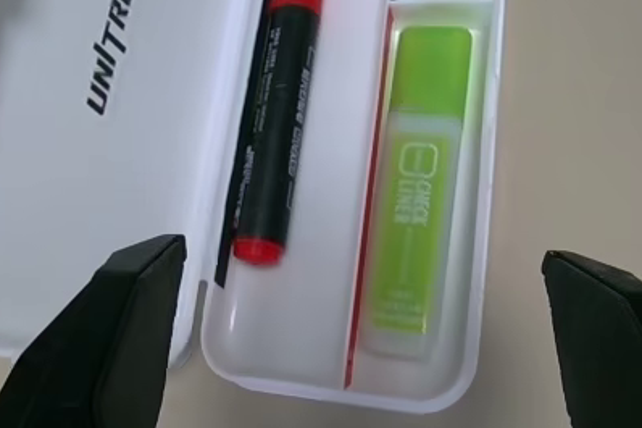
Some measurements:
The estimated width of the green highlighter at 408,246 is 2.5 cm.
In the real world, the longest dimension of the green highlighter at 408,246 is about 11.4 cm.
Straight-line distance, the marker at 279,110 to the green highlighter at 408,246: 6.5 cm.
